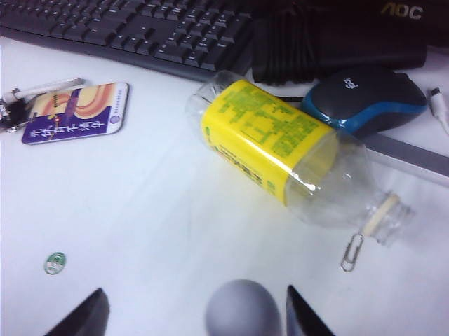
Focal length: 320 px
Question: In standard image coordinates, where y grows downward, which of the paper clip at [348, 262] or the mouse has the smaller y value?
Answer: The mouse.

Question: Would an arrow drawn from the gripper pointing toward the mouse aim to the left or right?
Answer: Right.

Question: If the goal is to get the paper clip farther from the photo's vertical midline, should I tap its right or left side?
Answer: Left.

Question: If I tell the robot to shift its gripper leftward in the camera frame, will that help it reach the paper clip?
Answer: No.

